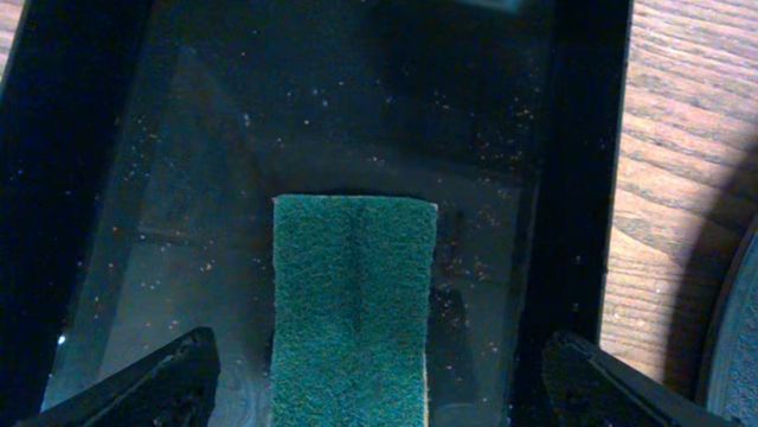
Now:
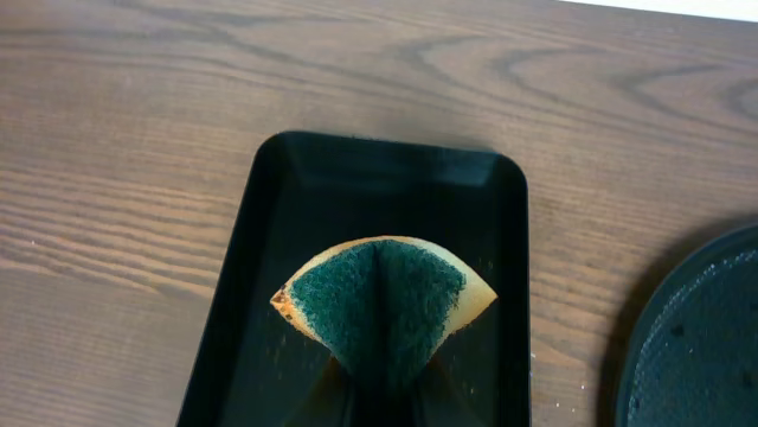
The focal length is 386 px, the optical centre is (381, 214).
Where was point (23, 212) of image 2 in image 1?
out of view
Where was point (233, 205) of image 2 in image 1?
out of view
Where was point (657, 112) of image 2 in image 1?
out of view
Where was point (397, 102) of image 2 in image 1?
out of view
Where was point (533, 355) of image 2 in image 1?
hidden
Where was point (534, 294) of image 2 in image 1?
hidden
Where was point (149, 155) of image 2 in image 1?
out of view
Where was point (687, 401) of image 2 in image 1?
out of view
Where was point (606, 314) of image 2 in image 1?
[711, 184]
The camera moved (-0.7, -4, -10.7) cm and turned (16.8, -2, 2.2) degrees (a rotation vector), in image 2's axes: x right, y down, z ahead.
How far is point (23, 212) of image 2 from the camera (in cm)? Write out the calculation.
Match in image 1: out of view, so can't triangulate
Depth by eye ≈ 29.2 cm
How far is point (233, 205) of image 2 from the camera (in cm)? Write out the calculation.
Match in image 1: out of view, so can't triangulate
Depth by eye ≈ 29.5 cm
